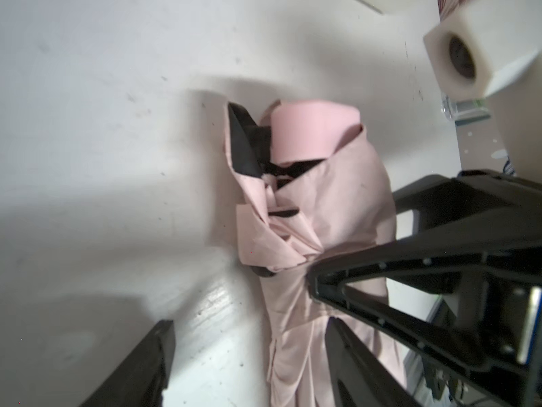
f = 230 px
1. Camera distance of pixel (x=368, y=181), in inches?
4.5 in.
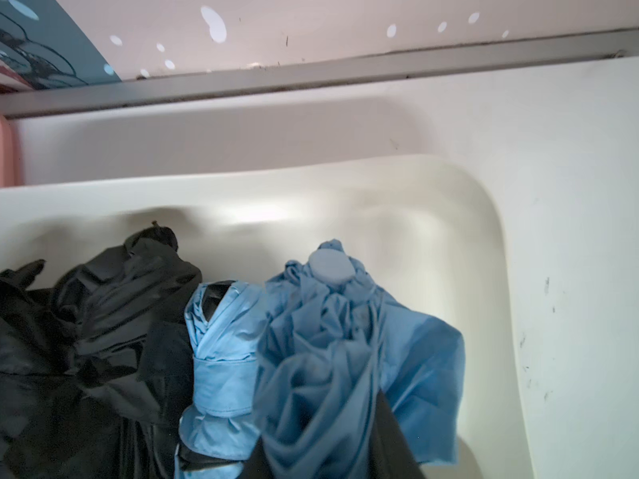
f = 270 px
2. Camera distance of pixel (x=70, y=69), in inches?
10.6 in.
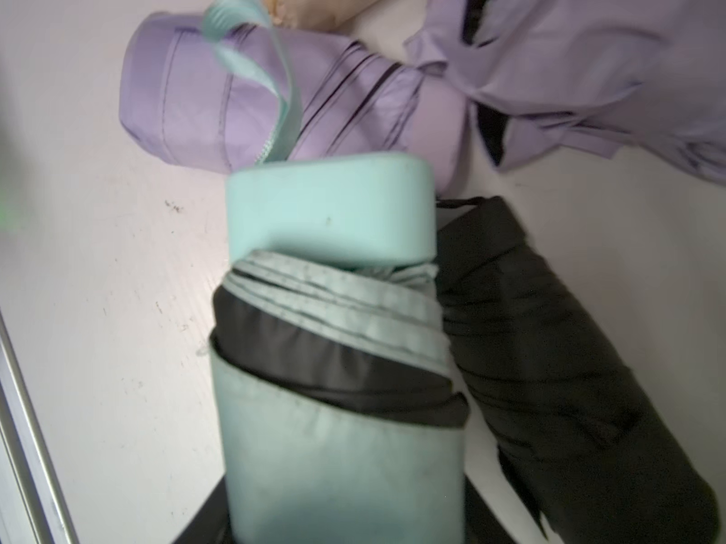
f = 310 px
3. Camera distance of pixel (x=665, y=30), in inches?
4.4 in.
